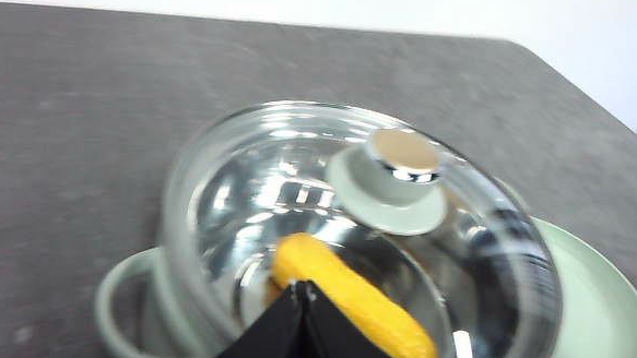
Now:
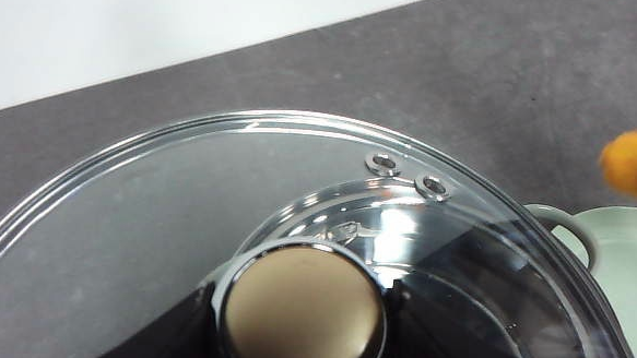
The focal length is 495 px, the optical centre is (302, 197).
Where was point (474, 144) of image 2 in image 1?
hidden
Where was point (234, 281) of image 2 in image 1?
moved
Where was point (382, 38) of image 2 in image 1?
[336, 48]
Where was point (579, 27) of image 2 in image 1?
[499, 86]
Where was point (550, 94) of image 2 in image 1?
[472, 127]
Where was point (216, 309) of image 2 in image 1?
moved
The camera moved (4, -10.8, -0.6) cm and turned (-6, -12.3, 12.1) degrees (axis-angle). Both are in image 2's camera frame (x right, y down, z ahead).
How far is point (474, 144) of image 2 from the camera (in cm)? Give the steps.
Match in image 1: hidden, so can't triangulate
Depth by eye ≈ 60.2 cm
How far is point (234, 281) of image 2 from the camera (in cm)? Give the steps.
Match in image 1: it moved, so can't triangulate
Depth by eye ≈ 11.6 cm
